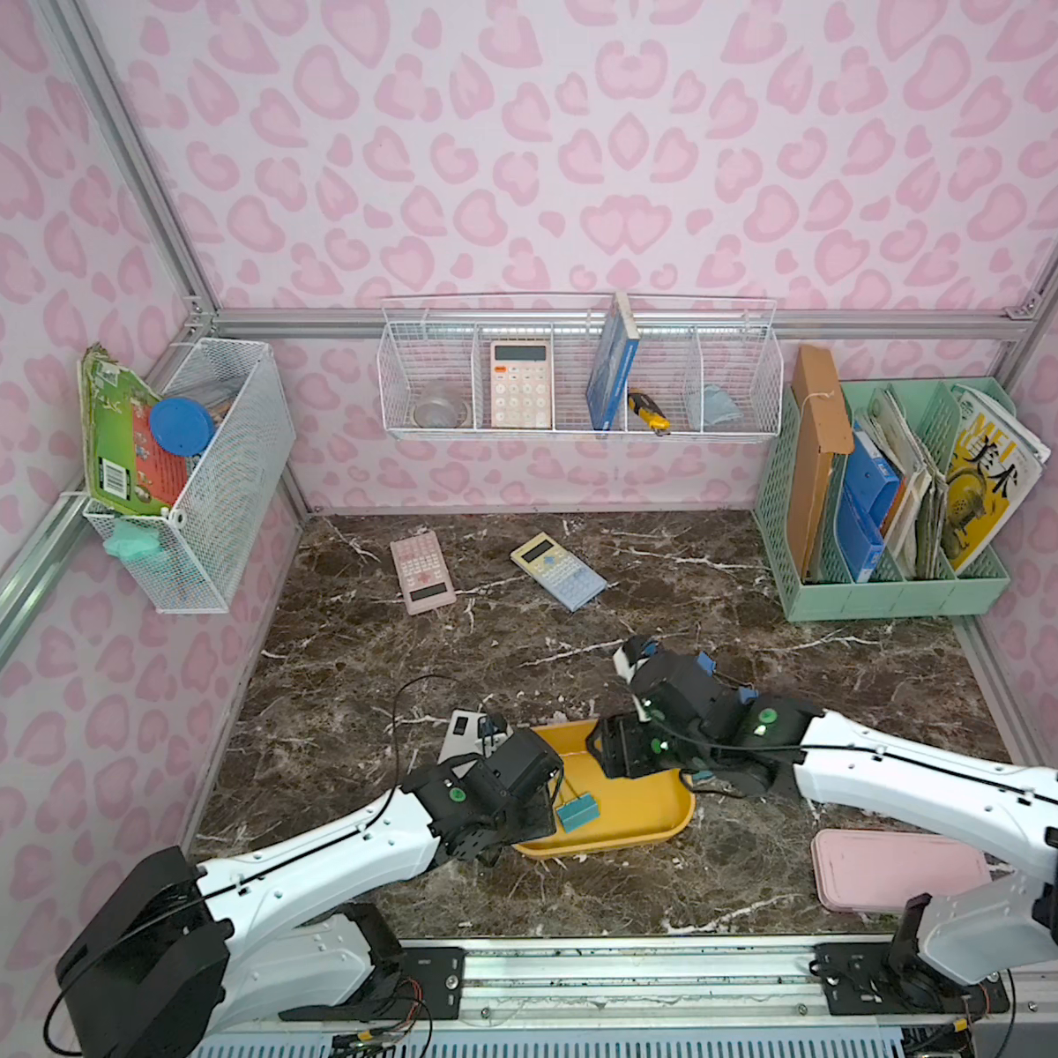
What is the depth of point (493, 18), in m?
0.726
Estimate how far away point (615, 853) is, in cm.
83.7
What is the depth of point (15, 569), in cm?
64.0
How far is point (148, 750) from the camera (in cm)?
86.2
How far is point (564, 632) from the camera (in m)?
1.061
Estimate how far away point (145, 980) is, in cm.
40.7
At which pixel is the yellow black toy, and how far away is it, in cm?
(641, 405), 97.6 cm
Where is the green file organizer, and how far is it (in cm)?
(884, 498), 97.7 cm
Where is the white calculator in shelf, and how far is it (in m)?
(518, 372), 0.955 m
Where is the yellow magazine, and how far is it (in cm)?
(998, 459), 98.8 cm
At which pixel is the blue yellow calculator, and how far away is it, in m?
(569, 578), 1.110 m
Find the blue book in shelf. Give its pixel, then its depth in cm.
(612, 369), 89.6 cm
